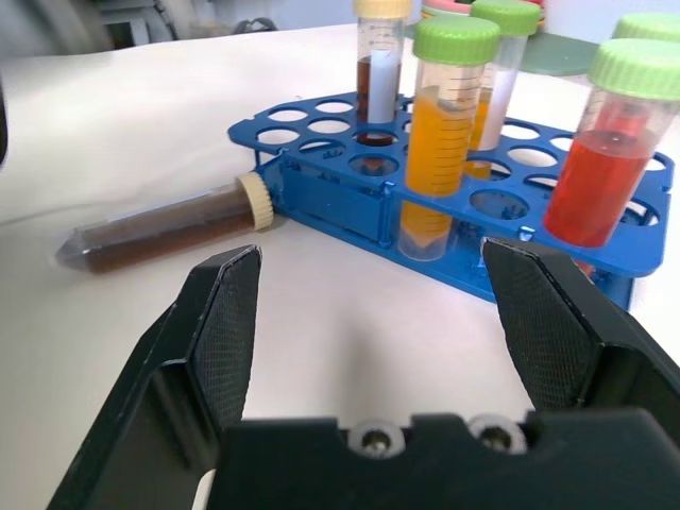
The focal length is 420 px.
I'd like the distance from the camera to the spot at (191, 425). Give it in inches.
Somewhere near 2.6 inches.
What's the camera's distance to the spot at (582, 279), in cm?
Somewhere near 7.4 centimetres.
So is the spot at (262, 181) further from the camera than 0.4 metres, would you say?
no
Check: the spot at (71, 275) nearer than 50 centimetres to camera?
yes
